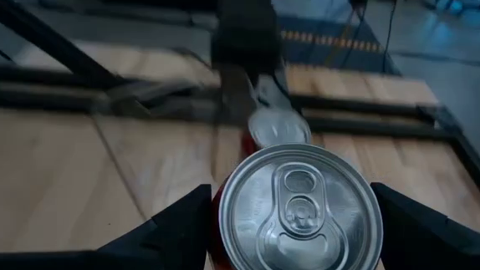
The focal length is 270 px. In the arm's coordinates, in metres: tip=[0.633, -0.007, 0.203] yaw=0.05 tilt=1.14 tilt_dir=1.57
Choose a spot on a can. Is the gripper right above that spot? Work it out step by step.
Can: at (299, 223)
Spot straight below the gripper: (286, 195)
Offset right in the image ≈ 0.001 m
Offset up in the image ≈ -0.019 m
Image right, in the arm's axes = (cos(yaw), sin(yaw)) = (cos(0.05), sin(0.05)) = (0.999, 0.050)
Image up, in the arm's axes = (-sin(yaw), cos(yaw)) = (-0.050, 0.999)
Move = offset right · image right + offset up · image up = 0.001 · (0.999, 0.050) + (-0.019) · (-0.050, 0.999) = (0.002, -0.019) m
Target = tip + move = (0.633, -0.007) + (0.002, -0.019) = (0.635, -0.026) m
Length of the move = √(0.002² + (-0.019)²) = 0.019 m
Lined up (within 0.02 m)? 0.019 < 0.02, so yes
